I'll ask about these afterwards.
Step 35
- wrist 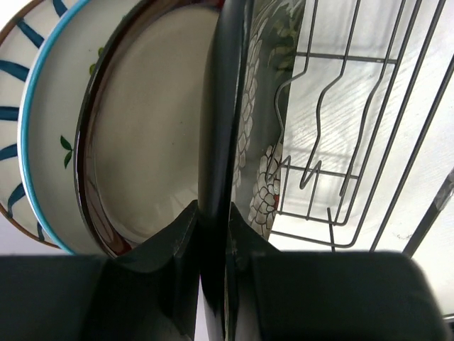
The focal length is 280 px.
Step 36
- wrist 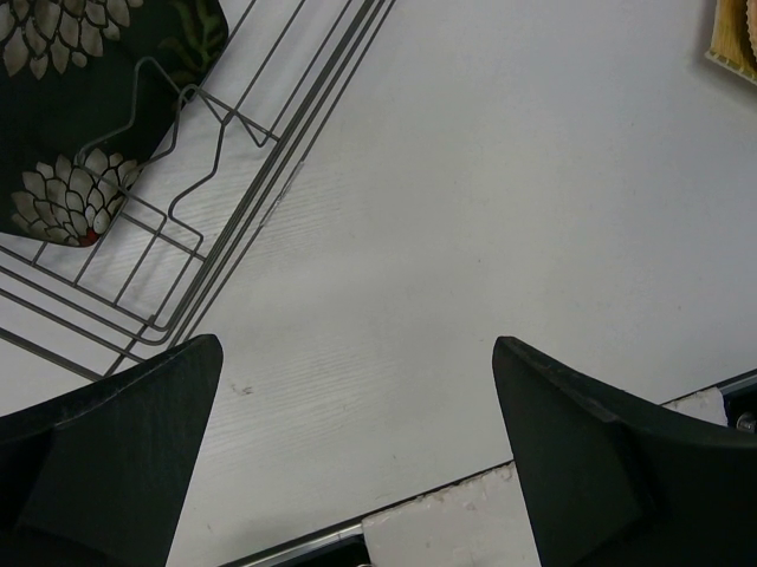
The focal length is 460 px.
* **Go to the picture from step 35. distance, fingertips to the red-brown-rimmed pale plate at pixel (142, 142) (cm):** 6
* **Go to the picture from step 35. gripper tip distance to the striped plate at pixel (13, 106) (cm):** 12
